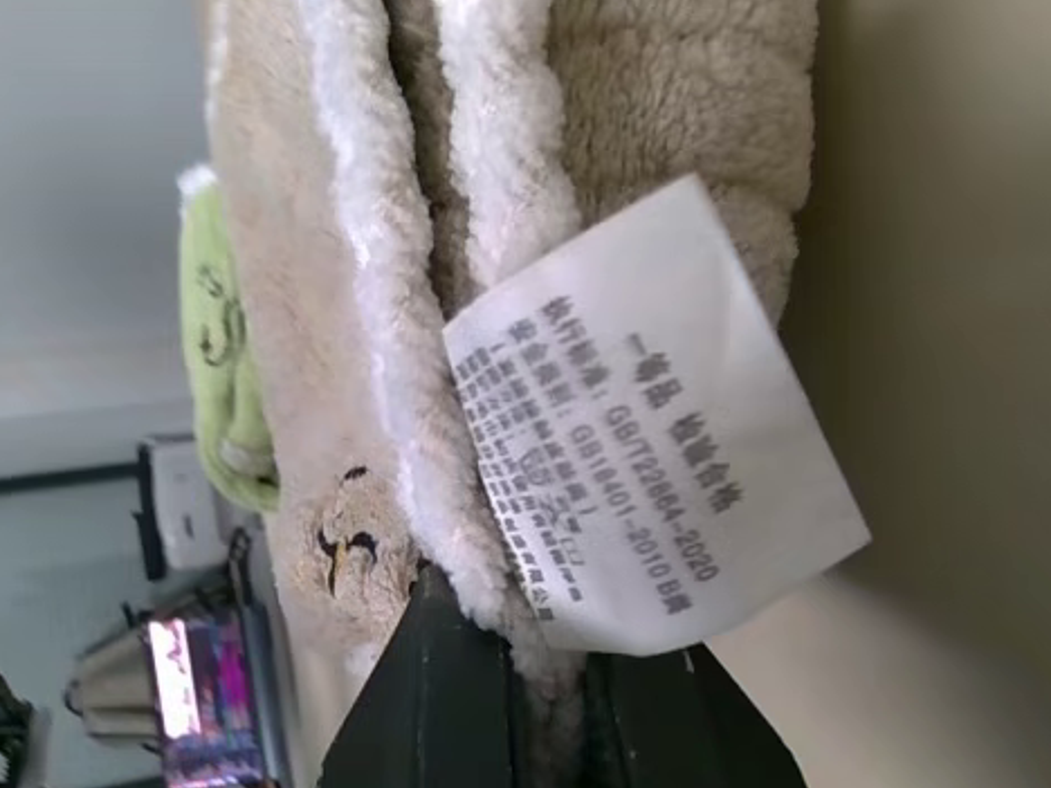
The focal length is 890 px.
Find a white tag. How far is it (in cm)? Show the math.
Location: (663, 481)
Edges: (551, 254), (728, 627)
Span in pixels = sqrt((728 - 551)^2 + (627 - 254)^2) = 413 px
Real span ≈ 3.0 cm
Distance from the camera = focal length * real span / span in pixels = 890 * 3.0 / 413 = 6.5 cm
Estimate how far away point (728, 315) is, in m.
0.060
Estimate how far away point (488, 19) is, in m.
0.068
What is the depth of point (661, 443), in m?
0.062
